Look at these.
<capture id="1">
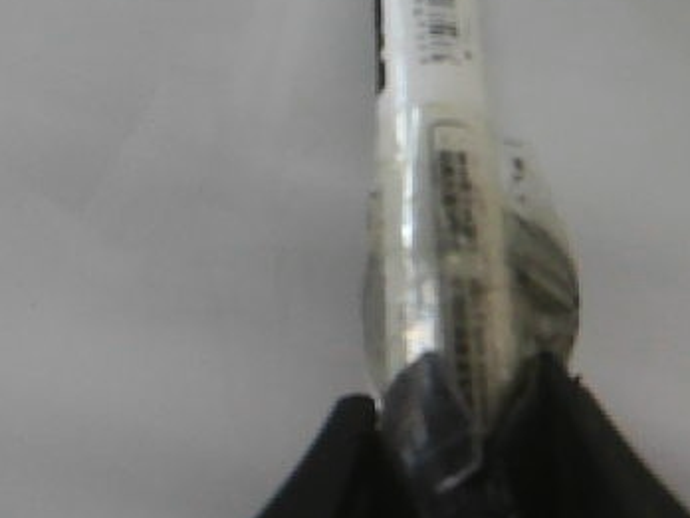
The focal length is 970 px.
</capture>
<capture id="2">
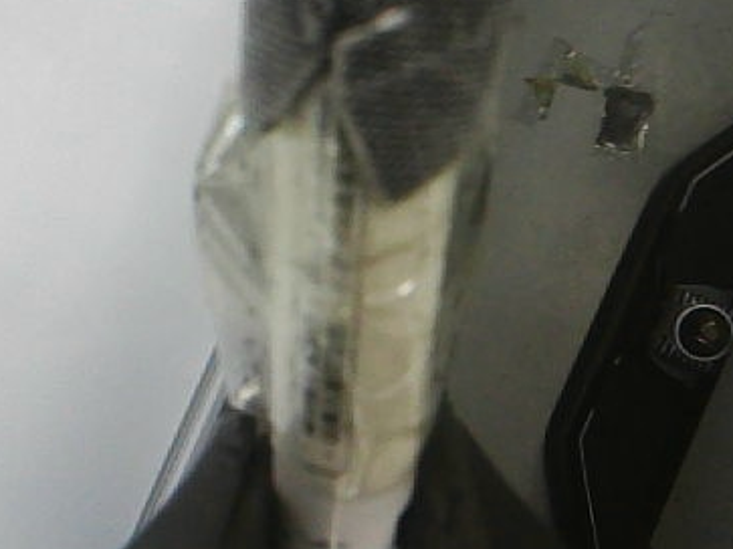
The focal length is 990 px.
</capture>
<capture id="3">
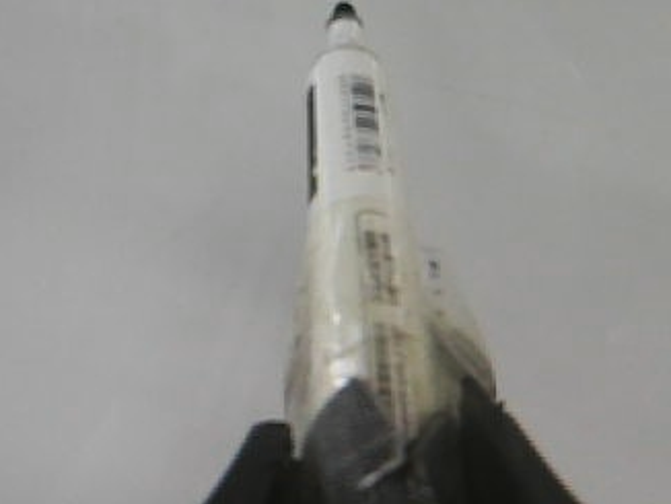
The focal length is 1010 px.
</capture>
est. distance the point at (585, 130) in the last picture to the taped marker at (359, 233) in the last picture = 15 centimeters
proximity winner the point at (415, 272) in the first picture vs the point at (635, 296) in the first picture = the point at (415, 272) in the first picture
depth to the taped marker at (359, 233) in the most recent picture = 12 centimeters
